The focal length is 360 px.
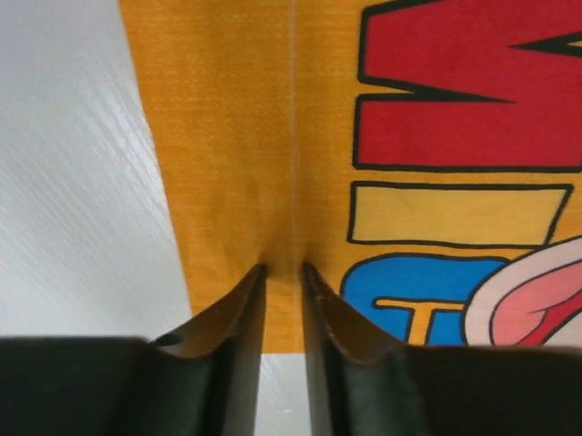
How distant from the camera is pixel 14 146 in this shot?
0.402ft

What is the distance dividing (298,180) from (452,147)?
4.9 centimetres

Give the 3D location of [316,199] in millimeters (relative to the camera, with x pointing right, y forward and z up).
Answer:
(9, 123, 7)

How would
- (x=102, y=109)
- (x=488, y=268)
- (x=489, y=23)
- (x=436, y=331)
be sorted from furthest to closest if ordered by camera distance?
1. (x=436, y=331)
2. (x=488, y=268)
3. (x=102, y=109)
4. (x=489, y=23)

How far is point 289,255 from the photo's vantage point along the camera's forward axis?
0.458 feet

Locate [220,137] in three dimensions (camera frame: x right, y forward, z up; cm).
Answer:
(-2.2, 11.3, 2.7)

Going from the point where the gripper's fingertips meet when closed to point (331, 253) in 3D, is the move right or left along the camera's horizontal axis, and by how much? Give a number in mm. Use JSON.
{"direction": "right", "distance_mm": 19}

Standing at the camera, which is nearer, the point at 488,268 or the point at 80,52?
the point at 80,52

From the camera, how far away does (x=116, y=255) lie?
0.149 meters

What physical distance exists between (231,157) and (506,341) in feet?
0.477

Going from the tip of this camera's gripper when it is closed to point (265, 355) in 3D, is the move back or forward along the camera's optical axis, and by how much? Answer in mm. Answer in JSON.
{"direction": "forward", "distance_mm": 36}

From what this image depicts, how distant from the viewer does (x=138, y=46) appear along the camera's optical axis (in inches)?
3.96

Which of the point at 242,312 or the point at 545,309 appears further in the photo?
the point at 545,309

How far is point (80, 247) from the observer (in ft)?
0.484

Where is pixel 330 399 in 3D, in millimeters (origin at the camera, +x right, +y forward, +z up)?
(6, 53, -27)

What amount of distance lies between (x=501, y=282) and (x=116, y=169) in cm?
15.2

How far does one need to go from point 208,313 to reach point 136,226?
0.065 m

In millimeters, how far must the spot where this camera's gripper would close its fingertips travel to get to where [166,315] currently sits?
64

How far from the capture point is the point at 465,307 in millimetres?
149

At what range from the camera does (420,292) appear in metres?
0.145

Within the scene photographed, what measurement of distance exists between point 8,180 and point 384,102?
13.6 cm

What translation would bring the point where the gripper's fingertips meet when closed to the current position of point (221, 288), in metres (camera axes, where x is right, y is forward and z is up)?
(-0.026, 0.005, -0.009)

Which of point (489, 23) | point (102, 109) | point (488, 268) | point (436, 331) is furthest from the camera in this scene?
point (436, 331)

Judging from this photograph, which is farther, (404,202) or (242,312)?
(404,202)

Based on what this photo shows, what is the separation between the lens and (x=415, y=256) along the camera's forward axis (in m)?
0.134

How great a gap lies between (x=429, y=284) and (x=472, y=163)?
53mm

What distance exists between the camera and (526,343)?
0.159 meters
